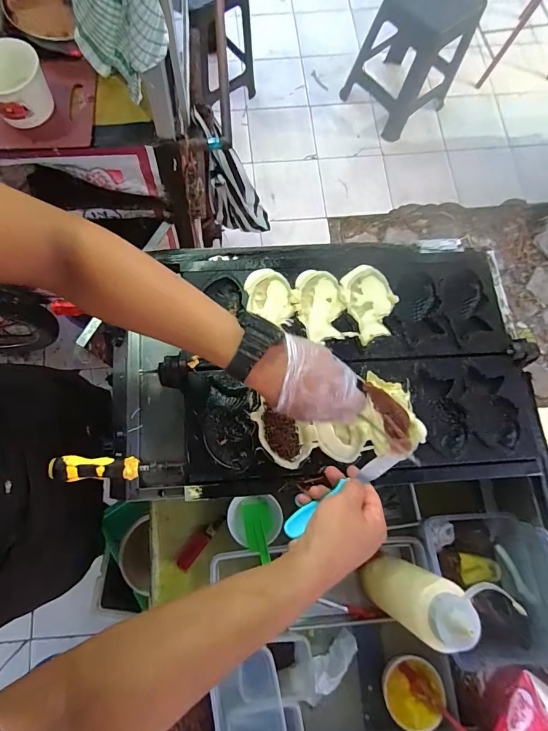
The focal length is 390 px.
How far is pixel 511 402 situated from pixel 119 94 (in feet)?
2.69

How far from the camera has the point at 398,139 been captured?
1.74 meters

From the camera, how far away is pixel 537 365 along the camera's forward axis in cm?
167.5

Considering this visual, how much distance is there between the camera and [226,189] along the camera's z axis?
3.674ft

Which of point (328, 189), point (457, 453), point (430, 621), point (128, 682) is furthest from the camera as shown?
point (328, 189)

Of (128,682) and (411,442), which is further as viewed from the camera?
(411,442)

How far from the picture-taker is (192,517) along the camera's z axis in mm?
699

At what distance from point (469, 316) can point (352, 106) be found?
1.58 meters

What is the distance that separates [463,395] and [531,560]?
274 mm

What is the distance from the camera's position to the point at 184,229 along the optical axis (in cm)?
86.0

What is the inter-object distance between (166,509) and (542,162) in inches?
84.54

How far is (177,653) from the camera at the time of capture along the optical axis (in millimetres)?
358

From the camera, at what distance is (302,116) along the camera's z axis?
1763 millimetres

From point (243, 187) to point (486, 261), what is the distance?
713 mm

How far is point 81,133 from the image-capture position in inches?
24.11

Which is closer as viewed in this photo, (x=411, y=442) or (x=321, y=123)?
(x=411, y=442)

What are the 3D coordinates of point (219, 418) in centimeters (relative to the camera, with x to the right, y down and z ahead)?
(-8.4, 7.5, 56.0)

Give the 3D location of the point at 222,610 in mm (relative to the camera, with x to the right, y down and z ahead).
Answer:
(-53, 230, 376)

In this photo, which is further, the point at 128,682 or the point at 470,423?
the point at 470,423

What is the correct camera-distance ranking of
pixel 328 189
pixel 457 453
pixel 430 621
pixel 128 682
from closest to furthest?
pixel 128 682 → pixel 430 621 → pixel 457 453 → pixel 328 189

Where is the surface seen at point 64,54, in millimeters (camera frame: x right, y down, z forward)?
(-387, -570, 642)

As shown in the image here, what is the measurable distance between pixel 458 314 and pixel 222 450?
427 mm

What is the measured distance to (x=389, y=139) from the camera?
174.6 cm
